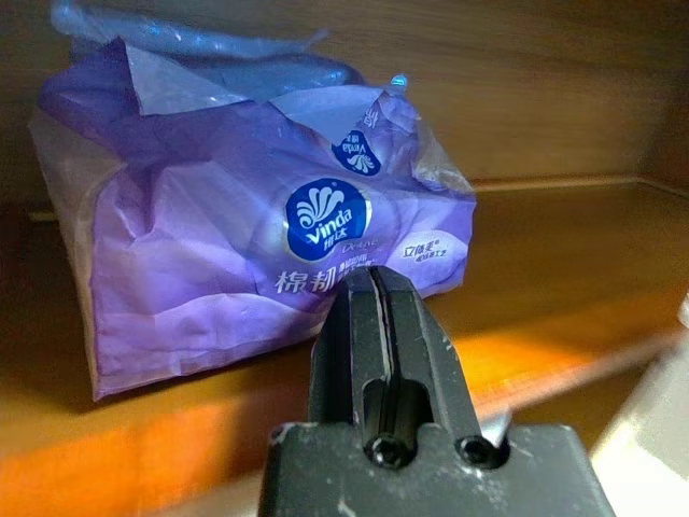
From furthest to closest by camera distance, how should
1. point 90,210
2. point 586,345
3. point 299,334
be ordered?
point 586,345
point 299,334
point 90,210

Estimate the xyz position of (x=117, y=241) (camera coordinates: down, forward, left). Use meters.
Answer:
(-0.003, 0.082, 0.044)

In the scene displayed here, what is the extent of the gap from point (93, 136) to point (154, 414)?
6.7 cm

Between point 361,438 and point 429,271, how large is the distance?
85 mm

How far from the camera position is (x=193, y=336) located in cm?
9.8

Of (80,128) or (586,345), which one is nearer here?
(80,128)

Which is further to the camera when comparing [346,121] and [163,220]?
[346,121]

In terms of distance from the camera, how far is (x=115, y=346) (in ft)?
0.30

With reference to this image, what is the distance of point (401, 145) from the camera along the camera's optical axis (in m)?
0.14

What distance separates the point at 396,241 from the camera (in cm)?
12.4

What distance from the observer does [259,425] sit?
99 mm

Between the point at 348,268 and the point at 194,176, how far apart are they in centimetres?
4.5

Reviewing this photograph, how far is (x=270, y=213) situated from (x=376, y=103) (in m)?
0.07

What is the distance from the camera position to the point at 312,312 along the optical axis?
0.11 metres

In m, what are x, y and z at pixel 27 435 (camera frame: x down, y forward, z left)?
(0.038, 0.090, 0.068)

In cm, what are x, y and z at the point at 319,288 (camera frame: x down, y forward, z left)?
(0.7, 10.9, 0.7)

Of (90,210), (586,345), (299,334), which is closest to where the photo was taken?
(90,210)

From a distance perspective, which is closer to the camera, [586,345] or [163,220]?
[163,220]

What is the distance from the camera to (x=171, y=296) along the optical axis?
0.09 metres

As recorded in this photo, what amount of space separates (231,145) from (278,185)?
15mm

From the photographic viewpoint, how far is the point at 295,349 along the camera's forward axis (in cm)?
11.8

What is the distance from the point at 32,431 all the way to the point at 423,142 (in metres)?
0.15

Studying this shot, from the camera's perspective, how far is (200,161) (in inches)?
3.67
